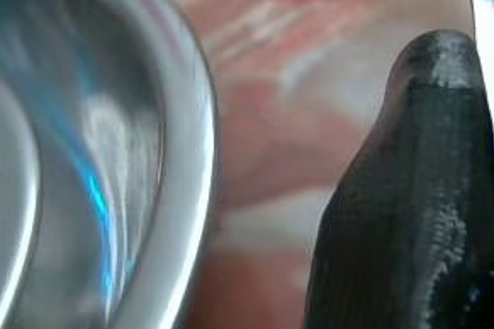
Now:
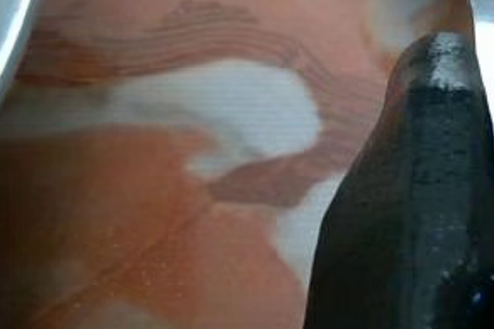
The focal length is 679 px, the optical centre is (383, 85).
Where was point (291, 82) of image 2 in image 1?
hidden
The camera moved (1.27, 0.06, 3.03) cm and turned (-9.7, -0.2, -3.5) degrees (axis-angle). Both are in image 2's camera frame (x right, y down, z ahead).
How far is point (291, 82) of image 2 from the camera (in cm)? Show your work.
Same point in image 1: hidden, so can't triangulate
Depth by eye ≈ 11.3 cm
